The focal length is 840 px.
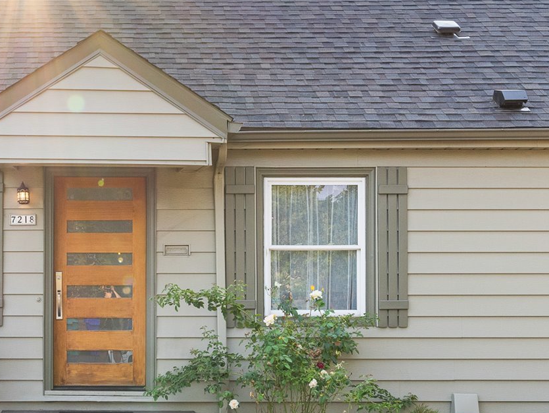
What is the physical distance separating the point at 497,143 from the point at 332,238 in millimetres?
1721

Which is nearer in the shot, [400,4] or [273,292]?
[273,292]

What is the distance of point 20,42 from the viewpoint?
28.3 ft

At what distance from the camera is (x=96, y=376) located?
7592 millimetres

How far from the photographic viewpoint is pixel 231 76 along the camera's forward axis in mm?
8370

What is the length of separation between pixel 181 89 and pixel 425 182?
2.48m

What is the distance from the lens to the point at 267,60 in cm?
869

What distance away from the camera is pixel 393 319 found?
310 inches

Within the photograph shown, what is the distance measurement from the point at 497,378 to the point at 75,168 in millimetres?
4288

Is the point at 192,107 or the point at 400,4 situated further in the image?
the point at 400,4

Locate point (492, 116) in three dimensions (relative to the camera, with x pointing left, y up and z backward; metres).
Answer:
(-1.99, 0.84, -8.05)

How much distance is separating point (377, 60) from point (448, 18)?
1.47 meters

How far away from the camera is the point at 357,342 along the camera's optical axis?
7846 mm

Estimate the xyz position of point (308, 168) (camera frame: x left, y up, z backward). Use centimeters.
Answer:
(-30, 36, -781)

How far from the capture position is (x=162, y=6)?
9609 mm

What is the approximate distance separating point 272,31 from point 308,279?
2939 mm

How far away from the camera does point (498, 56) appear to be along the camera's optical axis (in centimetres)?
909

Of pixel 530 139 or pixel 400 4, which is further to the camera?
pixel 400 4

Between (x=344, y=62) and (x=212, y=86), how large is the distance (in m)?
1.47

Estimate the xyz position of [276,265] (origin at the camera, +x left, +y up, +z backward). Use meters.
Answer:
(0.00, -0.53, -7.87)

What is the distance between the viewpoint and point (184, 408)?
755 centimetres
